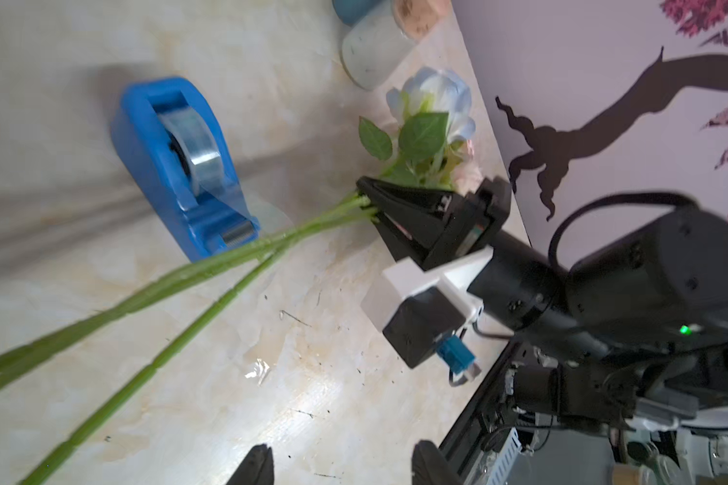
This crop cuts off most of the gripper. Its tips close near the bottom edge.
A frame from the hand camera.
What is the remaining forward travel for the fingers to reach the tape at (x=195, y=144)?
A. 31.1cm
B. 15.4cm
B

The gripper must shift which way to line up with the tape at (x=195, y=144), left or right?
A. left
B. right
A

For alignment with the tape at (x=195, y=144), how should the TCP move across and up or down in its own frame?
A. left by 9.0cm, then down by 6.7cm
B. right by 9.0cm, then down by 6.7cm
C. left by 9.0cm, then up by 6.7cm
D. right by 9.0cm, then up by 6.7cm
C

